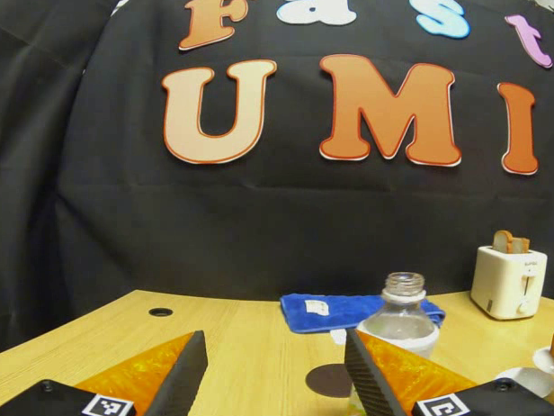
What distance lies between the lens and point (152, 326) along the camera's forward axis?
0.444 m

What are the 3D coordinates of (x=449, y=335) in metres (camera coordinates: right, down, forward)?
(0.301, 0.251, 0.390)

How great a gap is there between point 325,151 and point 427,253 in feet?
1.214

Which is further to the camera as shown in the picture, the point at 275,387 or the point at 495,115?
the point at 495,115

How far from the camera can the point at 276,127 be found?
0.623 m

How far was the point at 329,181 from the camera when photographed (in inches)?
24.48

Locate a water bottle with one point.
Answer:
(398,314)

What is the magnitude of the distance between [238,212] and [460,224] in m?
0.542

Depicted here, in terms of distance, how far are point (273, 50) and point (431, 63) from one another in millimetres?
427

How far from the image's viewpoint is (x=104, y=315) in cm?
45.7

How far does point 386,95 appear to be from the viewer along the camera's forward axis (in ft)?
1.992

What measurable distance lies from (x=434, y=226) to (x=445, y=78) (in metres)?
0.444

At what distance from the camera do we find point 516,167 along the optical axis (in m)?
0.588

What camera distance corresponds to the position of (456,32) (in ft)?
1.999

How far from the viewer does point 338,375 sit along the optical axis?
1.008 feet

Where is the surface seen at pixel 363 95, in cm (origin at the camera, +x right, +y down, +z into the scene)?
(20.5, -30.0, 61.0)

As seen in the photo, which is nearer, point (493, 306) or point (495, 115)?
point (493, 306)

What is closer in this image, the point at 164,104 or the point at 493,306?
the point at 493,306
